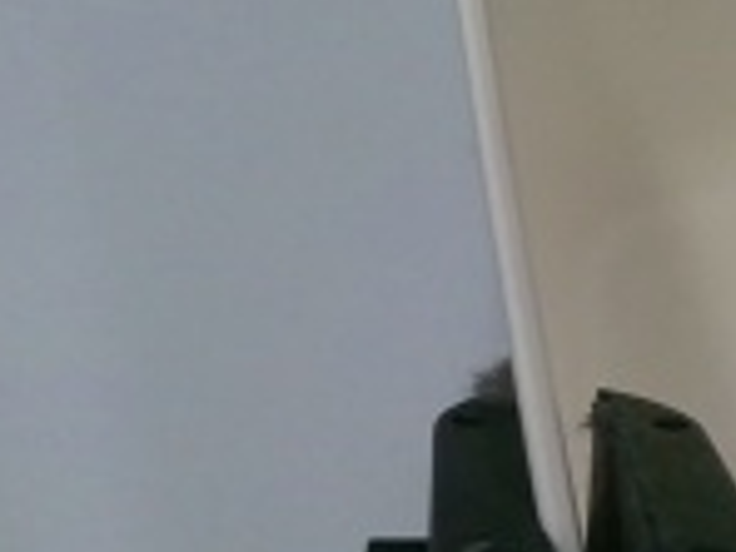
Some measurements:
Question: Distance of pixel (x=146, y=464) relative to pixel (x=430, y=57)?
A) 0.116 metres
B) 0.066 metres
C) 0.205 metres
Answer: A)

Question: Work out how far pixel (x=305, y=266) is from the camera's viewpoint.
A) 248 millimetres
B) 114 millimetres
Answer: A)

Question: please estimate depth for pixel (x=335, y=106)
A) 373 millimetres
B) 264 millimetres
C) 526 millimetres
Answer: B)

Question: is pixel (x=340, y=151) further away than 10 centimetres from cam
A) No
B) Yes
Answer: B)

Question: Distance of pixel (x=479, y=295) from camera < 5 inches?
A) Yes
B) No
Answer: B)

